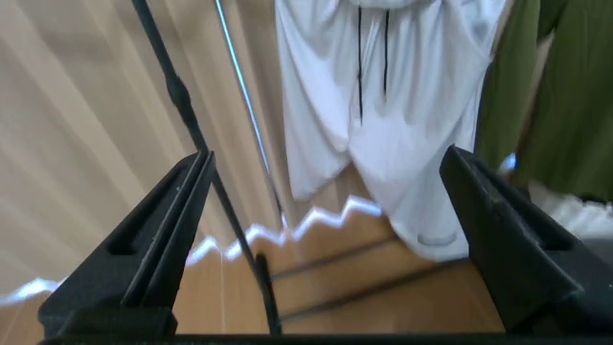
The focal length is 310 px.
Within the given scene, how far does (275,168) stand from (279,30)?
469 millimetres

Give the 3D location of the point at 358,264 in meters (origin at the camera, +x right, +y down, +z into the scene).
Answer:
(0.203, 0.345, 1.167)

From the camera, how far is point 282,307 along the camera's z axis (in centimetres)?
109.7

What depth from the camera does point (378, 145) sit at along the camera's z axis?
70.8cm

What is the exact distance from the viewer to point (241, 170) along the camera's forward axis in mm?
1085

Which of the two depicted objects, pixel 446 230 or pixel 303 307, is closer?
pixel 446 230

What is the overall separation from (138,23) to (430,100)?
2.137 feet

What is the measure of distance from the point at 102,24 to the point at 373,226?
1.08m

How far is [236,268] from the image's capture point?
48.12 inches

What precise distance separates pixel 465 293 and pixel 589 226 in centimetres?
42.9

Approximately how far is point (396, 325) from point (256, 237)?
0.63 m

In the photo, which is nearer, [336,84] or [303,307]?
[336,84]

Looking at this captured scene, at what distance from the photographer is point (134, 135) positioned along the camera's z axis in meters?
0.89

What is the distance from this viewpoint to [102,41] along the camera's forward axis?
0.72 meters

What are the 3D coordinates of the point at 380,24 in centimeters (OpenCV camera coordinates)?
(13.2, -25.6, 53.8)

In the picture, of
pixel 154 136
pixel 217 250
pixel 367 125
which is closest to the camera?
pixel 367 125

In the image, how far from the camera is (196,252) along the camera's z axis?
1.29 m

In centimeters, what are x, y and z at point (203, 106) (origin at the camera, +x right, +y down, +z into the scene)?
(-29.7, -19.5, 92.2)

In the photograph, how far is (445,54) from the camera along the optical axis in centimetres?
48.7

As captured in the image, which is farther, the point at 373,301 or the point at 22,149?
the point at 373,301

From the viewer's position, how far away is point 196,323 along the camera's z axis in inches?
42.96

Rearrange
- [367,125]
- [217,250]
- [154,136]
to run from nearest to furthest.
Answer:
[367,125], [154,136], [217,250]

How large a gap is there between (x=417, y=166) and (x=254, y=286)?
0.79 metres
